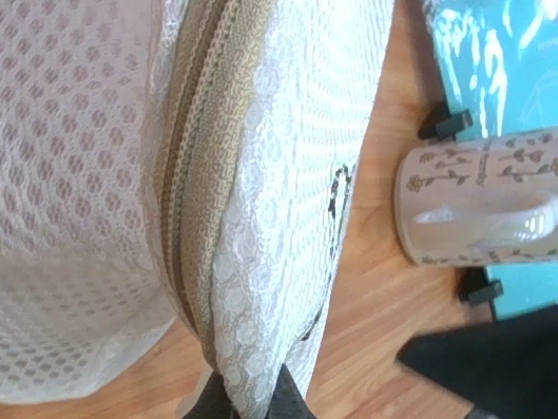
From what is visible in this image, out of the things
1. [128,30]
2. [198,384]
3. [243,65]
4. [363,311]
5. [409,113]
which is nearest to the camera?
[243,65]

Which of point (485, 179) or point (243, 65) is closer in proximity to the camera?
point (243, 65)

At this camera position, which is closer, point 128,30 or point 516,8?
point 128,30

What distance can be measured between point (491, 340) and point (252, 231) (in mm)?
159

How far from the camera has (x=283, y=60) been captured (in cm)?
10.0

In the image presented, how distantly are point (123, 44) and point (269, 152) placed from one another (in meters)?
0.04

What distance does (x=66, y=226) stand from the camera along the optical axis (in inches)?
5.41

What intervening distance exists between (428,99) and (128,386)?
37.7cm

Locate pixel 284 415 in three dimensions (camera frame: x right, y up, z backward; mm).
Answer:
(1, -32, -103)

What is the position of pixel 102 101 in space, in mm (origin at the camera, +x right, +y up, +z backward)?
(-33, 20, -129)

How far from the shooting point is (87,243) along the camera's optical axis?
139 mm

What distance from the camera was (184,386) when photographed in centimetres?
27.8

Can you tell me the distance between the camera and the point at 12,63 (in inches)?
5.40

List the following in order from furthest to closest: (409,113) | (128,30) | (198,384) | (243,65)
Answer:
(409,113)
(198,384)
(128,30)
(243,65)

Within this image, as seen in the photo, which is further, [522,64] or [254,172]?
[522,64]

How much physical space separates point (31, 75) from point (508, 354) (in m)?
0.18

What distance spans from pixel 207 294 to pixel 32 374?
0.345 ft

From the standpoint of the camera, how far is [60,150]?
134mm

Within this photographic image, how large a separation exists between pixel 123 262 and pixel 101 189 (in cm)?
1.8

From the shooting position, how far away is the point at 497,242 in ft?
1.40

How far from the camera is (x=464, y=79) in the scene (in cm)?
52.6

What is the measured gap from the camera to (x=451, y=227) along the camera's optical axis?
444 mm

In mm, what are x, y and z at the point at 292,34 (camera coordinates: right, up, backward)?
(2, 25, -101)
